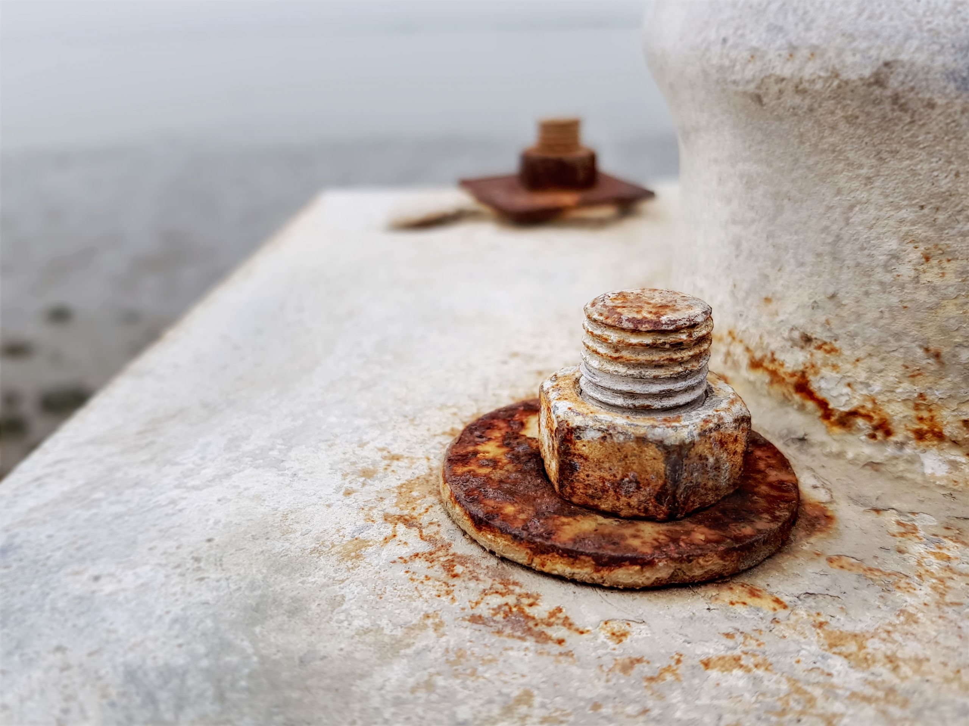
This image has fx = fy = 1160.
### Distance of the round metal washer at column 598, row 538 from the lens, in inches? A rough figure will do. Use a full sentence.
In camera coordinates, the round metal washer at column 598, row 538 has a depth of 9 inches.

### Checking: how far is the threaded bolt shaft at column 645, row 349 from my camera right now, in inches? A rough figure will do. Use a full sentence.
From the viewpoint of this photo, the threaded bolt shaft at column 645, row 349 is 9 inches away.

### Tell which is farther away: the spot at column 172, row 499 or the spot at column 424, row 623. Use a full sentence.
Comparing the spot at column 424, row 623 and the spot at column 172, row 499, the more distant object is the spot at column 172, row 499.

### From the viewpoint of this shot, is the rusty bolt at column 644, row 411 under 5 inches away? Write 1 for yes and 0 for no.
0

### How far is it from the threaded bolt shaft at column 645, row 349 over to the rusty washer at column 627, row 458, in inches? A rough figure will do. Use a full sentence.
distance from the threaded bolt shaft at column 645, row 349 to the rusty washer at column 627, row 458 is roughly 1 inch

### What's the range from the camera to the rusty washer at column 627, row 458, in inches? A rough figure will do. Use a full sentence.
In camera coordinates, the rusty washer at column 627, row 458 has a depth of 9 inches.

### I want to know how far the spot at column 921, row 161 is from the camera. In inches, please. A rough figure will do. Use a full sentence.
Seen from the camera, the spot at column 921, row 161 lies at a depth of 9 inches.

